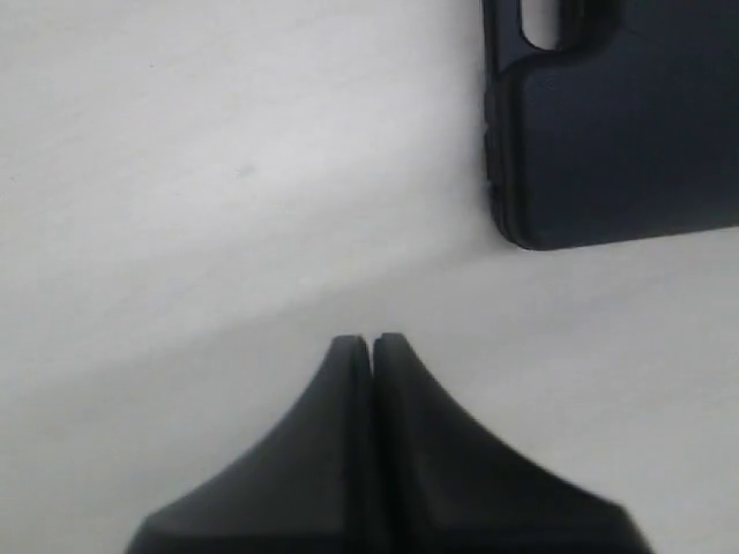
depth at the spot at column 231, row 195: 0.301 m
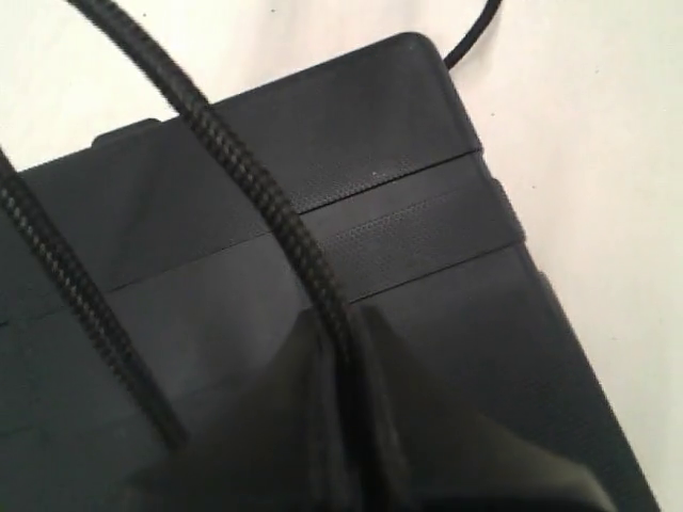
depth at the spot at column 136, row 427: 0.182 m
